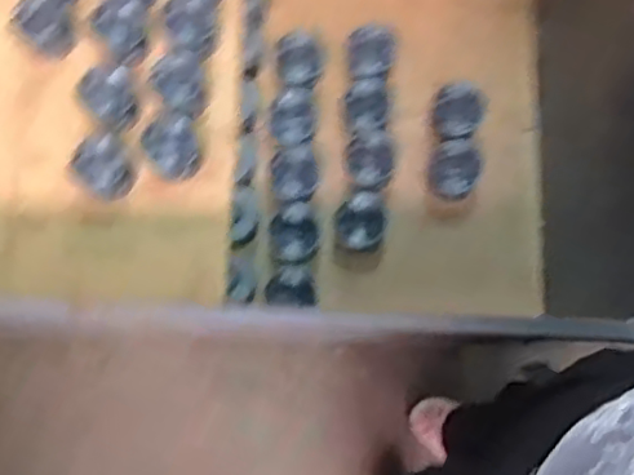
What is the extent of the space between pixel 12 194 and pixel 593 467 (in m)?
1.01

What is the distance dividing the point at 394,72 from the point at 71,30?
1.830 feet

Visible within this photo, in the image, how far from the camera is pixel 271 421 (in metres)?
1.41

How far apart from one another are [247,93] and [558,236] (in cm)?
58.2

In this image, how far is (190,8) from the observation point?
3.863 feet

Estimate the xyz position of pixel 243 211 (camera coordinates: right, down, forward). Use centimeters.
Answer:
(-12.1, -4.4, 122.8)

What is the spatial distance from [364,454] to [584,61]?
818 millimetres

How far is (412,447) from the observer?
1445mm

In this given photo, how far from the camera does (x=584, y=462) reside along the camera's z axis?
358mm

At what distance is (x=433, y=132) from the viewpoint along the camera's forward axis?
4.148ft

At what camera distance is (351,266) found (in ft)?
3.97

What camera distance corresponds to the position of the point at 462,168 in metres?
1.25

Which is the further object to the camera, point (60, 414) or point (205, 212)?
point (60, 414)

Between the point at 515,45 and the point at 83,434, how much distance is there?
3.402 ft

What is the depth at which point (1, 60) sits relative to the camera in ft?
3.95

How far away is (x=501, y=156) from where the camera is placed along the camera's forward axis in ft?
4.13

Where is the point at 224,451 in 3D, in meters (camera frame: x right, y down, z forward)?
(-0.173, 0.398, 1.390)

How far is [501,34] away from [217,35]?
49.9 cm

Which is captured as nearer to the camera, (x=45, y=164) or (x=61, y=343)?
(x=45, y=164)

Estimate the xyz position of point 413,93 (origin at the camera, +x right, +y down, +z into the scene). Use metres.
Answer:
(0.169, -0.251, 1.307)
